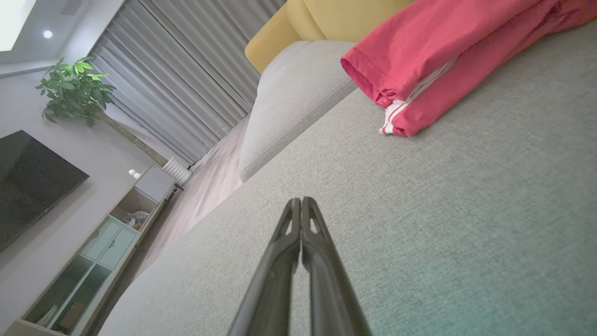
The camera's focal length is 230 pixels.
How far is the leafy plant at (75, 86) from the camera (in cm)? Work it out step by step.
True size ≈ 66.5 cm
Edge pixels: (72, 117), (78, 59)
Size in the image = sqrt((78 - 72)^2 + (117 - 59)^2) = 58 px
Distance from the camera = focal length * true size / size in the image = 230 * 66.5 / 58 = 263.7 cm
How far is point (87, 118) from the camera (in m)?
2.690
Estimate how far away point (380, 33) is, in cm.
25.4
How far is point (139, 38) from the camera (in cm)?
297.9
